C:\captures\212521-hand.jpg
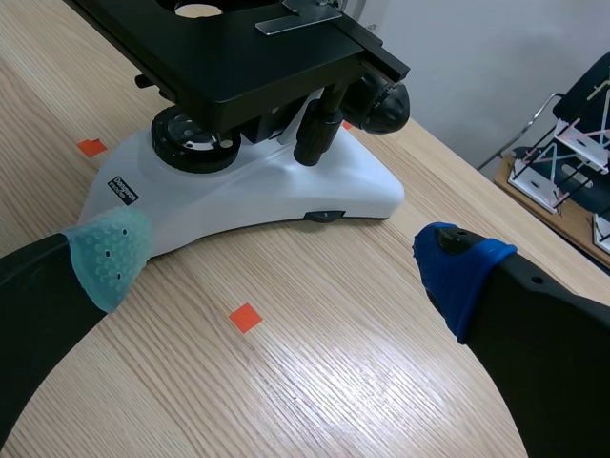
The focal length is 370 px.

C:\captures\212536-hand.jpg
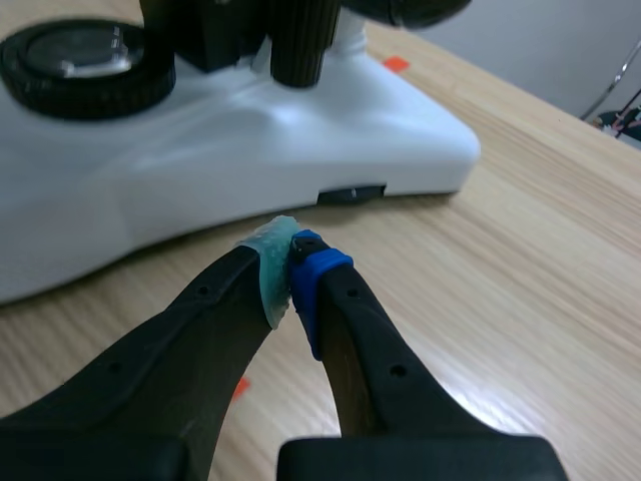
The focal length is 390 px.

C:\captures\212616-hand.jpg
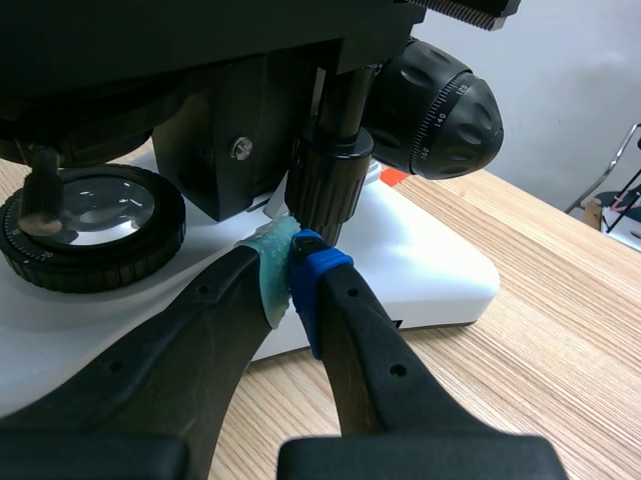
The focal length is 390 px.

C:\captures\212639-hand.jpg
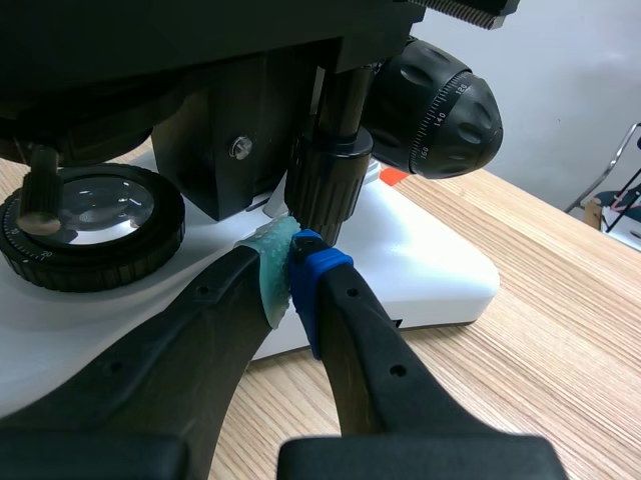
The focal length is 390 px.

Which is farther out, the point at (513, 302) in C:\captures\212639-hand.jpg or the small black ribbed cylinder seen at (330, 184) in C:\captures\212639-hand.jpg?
point at (513, 302) in C:\captures\212639-hand.jpg
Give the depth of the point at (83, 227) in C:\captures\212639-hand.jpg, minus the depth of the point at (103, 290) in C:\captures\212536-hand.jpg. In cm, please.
-4.4
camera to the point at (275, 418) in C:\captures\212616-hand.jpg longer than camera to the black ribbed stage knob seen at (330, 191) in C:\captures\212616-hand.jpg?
Yes
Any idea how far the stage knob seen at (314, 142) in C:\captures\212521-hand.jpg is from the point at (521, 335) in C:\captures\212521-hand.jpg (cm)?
21.5
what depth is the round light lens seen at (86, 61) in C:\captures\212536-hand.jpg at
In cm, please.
15.2
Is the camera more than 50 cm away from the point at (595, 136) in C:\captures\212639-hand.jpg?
Yes
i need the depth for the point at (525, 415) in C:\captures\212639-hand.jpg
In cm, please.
21.4
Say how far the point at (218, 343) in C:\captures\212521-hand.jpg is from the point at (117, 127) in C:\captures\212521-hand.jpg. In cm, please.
23.8
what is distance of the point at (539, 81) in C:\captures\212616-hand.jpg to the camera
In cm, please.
102.1
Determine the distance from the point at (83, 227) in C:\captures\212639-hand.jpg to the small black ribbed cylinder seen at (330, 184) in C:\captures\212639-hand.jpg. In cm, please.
9.1
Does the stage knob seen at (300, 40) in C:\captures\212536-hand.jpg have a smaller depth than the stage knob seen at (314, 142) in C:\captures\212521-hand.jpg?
Yes
